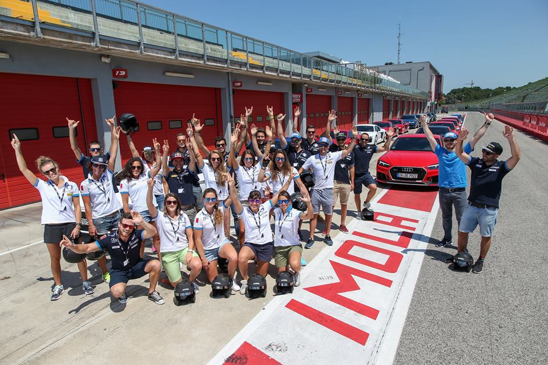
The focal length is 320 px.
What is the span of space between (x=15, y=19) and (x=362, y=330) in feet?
31.1

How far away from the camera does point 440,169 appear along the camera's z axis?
5.58 metres

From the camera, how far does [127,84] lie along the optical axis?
11344 mm

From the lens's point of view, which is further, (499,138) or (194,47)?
(499,138)

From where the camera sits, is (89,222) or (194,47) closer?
(89,222)

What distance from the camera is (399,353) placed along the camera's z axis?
3.17 m

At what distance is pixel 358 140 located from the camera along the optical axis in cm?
763

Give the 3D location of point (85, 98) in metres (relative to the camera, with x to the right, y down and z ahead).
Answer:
(-6.06, -2.69, 10.23)

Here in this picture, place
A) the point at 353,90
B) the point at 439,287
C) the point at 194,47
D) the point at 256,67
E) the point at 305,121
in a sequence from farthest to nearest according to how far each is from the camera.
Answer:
the point at 353,90 → the point at 305,121 → the point at 256,67 → the point at 194,47 → the point at 439,287

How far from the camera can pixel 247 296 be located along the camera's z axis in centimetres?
430

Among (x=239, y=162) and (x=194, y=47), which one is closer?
(x=239, y=162)

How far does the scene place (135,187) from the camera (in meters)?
5.06

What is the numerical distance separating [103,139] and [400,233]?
372 inches

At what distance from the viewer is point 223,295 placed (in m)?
4.29

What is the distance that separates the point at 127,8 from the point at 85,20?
186 centimetres

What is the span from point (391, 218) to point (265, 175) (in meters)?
3.60

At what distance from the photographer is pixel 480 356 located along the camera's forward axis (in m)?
3.10

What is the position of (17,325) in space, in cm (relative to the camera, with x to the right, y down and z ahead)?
(-306, 171, 380)

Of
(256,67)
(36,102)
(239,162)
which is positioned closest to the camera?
(239,162)

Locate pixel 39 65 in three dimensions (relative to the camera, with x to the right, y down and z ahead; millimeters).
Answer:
(-6391, -3191, 8648)

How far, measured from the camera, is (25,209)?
8.80 metres

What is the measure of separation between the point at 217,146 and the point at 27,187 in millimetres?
6788

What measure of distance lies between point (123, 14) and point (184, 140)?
21.2ft
